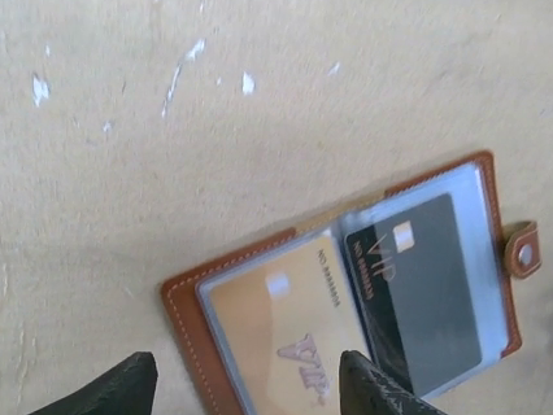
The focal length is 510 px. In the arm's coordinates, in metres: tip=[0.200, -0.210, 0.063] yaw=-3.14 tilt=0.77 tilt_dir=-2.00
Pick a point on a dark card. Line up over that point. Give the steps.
Dark card: at (406, 257)
Spot straight below the gripper: (201, 324)
Error right in the image ≈ 0.085 m
Error up in the image ≈ 0.024 m
Image right, in the arm's axes = (cos(yaw), sin(yaw)) = (cos(-3.14), sin(-3.14)) = (-1.000, -0.002)
Image up, in the arm's axes = (-sin(yaw), cos(yaw)) = (0.002, -1.000)
Move = error right × image right + error up × image up = 0.085 × (-1.000, -0.002) + 0.024 × (0.002, -1.000) = (-0.085, -0.024) m
Target = tip + move = (0.200, -0.210) + (-0.085, -0.024) = (0.115, -0.234) m
Distance to move = √((-0.085)² + (-0.024)²) = 0.088 m
Lined up to begin with (within 0.02 m)? 0.088 ≥ 0.02, so no
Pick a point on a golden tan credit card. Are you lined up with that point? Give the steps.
Golden tan credit card: at (281, 311)
Spot straight below the gripper: (201, 324)
Error right in the image ≈ 0.033 m
Error up in the image ≈ 0.003 m
Image right, in the arm's axes = (cos(yaw), sin(yaw)) = (cos(-3.14), sin(-3.14)) = (-1.000, -0.002)
Image up, in the arm's axes = (-sin(yaw), cos(yaw)) = (0.002, -1.000)
Move = error right × image right + error up × image up = 0.033 × (-1.000, -0.002) + 0.003 × (0.002, -1.000) = (-0.033, -0.003) m
Target = tip + move = (0.200, -0.210) + (-0.033, -0.003) = (0.167, -0.213) m
Distance to move = √((-0.033)² + (-0.003)²) = 0.033 m
Lined up (within 0.02 m)? 0.033 ≥ 0.02, so no
